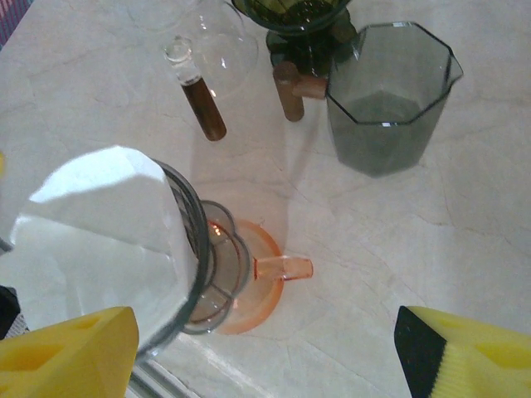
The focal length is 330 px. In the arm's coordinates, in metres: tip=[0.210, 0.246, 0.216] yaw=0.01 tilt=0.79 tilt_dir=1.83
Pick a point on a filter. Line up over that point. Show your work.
Filter: at (100, 233)
Going straight down, the gripper lands at: (324, 307)
Error right in the picture ≈ -0.095 m
Error up in the picture ≈ 0.039 m
Picture right, in the arm's axes = (cos(yaw), sin(yaw)) = (cos(0.01), sin(0.01)) = (1.000, 0.010)
Picture up, in the arm's axes = (-sin(yaw), cos(yaw)) = (-0.010, 1.000)
Move = error right × picture right + error up × picture up = -0.095 × (1.000, 0.010) + 0.039 × (-0.010, 1.000) = (-0.095, 0.038) m
Target = tip + move = (0.210, 0.246) + (-0.095, 0.038) = (0.115, 0.284) m
Distance to move = √((-0.095)² + 0.038²) = 0.102 m
Lined up to begin with (within 0.02 m)? 0.102 ≥ 0.02, so no
